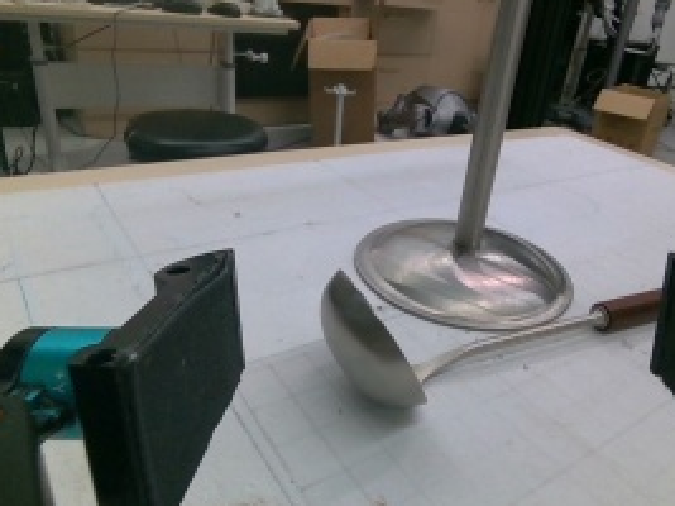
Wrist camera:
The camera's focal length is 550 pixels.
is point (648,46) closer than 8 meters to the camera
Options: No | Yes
Yes
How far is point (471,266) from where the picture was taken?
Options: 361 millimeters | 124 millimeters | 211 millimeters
361 millimeters
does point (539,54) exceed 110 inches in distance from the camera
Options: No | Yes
No
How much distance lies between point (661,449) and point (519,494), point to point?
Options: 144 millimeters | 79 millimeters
79 millimeters
